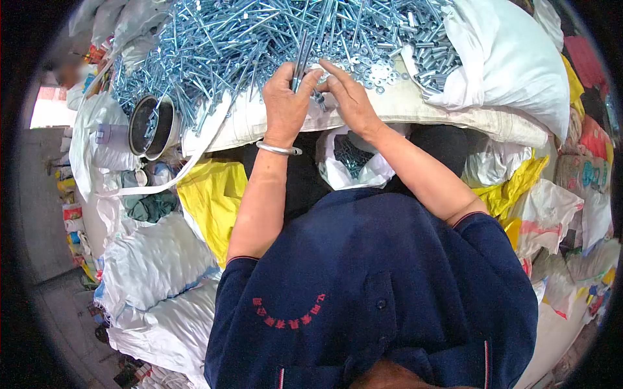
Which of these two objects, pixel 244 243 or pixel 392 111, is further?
pixel 392 111

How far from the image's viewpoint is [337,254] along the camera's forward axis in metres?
0.25

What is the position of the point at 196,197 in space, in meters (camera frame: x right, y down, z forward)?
(-0.405, 0.018, 0.555)

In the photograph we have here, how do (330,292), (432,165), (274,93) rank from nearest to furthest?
(330,292)
(274,93)
(432,165)

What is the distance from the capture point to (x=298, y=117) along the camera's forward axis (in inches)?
10.56

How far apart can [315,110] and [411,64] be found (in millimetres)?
242

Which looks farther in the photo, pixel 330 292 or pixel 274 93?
pixel 274 93

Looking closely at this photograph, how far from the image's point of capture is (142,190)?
566 mm

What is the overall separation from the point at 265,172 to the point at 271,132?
60 millimetres

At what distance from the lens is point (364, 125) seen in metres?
0.30

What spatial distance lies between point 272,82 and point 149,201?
77.2 cm

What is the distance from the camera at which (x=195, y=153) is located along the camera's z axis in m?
0.45

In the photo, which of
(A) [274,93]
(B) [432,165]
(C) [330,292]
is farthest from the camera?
(B) [432,165]

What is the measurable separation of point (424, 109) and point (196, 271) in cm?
84.2

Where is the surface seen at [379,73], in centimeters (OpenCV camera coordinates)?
(12.3, -25.2, 35.5)

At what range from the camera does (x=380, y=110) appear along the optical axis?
0.38 metres

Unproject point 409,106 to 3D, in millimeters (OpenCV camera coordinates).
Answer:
(183, -179, 359)

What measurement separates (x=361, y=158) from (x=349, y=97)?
56.7 cm

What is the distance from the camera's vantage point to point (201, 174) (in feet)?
1.94

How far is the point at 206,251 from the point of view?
2.143 ft

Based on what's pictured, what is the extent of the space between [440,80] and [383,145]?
211mm

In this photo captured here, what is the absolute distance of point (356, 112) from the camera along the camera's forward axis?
289 mm
